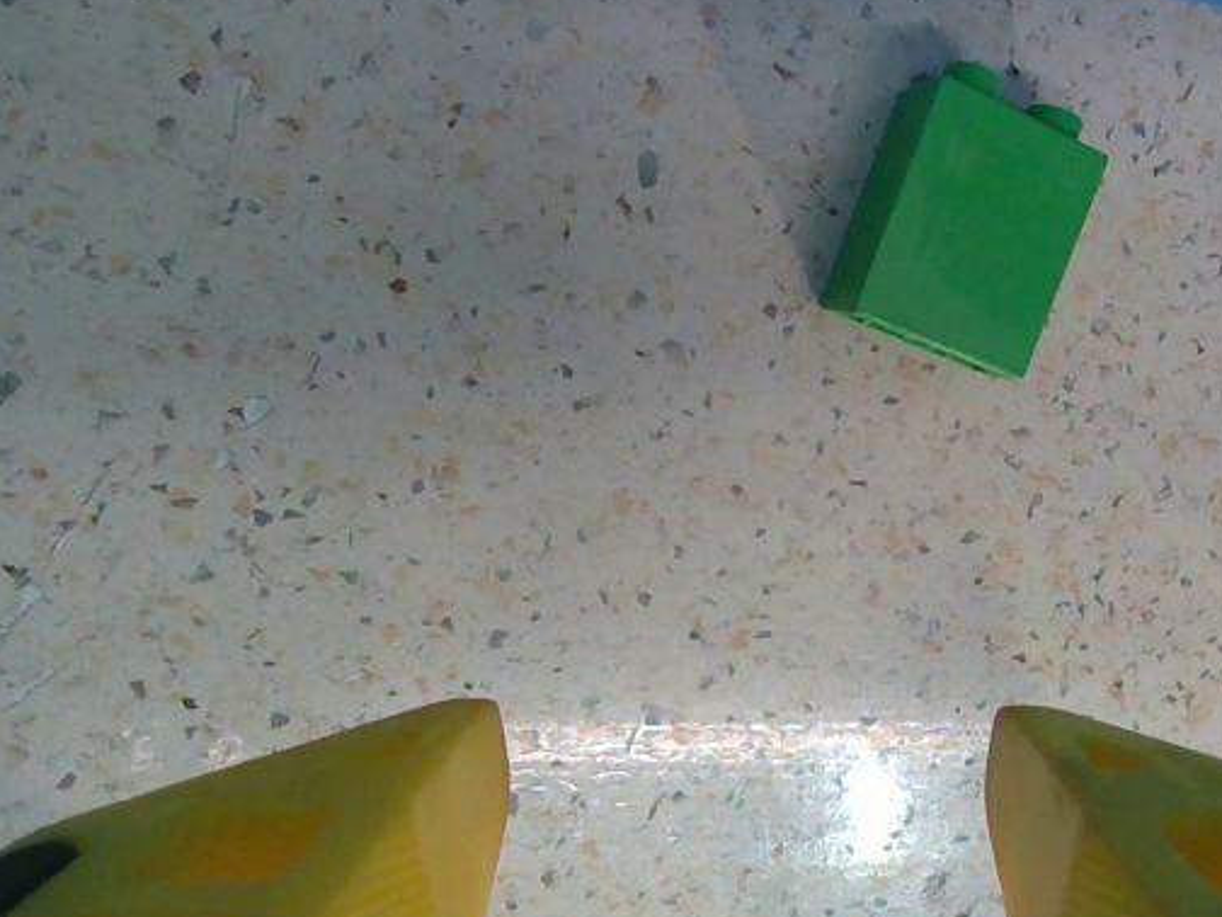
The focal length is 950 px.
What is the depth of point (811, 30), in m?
0.15
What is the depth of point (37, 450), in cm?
13.1
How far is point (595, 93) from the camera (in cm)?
14.2
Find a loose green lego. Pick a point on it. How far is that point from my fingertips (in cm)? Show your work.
Where the fingertips would meet: pixel (744, 755), depth ≈ 9.3 cm
Loose green lego: pixel (966, 221), depth ≈ 14.3 cm
Ahead = object depth - fingertip depth = 14.3 - 9.3 = 5.0 cm
Right of the fingertips ≈ 3.4 cm
Down from the fingertips ≈ -6.3 cm
Distance = sqrt(ahead^2 + right^2 + down^2) = sqrt(5.0^2 + 3.4^2 + (-6.3)^2) = 8.7 cm
